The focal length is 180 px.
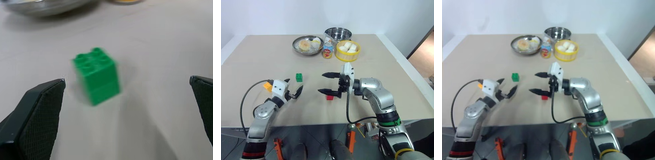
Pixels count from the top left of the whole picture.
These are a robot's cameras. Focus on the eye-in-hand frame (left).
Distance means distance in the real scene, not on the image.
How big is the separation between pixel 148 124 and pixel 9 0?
33.1 cm

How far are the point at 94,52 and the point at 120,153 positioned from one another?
0.297 ft

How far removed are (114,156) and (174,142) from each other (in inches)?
1.74

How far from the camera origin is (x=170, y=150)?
127mm

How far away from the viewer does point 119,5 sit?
0.383 meters

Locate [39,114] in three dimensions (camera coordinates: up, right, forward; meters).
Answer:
(-0.013, -0.025, 0.069)

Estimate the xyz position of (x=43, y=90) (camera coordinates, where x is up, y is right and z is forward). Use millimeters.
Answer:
(-4, -27, 79)

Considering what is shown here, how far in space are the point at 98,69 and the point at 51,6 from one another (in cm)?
18.9

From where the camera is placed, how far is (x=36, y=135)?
0.219ft

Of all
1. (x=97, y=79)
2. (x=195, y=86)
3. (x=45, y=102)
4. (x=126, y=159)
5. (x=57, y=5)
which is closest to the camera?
(x=45, y=102)

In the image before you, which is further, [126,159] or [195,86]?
[126,159]

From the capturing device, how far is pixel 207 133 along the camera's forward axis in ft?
0.280

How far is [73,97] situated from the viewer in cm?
19.0

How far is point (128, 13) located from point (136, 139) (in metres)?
0.272

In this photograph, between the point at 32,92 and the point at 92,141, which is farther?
the point at 92,141

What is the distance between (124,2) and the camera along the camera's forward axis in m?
0.383

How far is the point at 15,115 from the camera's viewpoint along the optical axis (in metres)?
0.066

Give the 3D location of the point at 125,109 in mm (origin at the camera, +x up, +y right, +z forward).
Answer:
(-27, 17, 164)

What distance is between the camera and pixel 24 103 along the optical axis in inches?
2.81

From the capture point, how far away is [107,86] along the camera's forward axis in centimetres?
16.8

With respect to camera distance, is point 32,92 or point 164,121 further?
point 164,121

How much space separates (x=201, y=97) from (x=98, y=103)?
0.102m

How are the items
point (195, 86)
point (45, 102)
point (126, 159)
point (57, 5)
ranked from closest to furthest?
point (45, 102), point (195, 86), point (126, 159), point (57, 5)
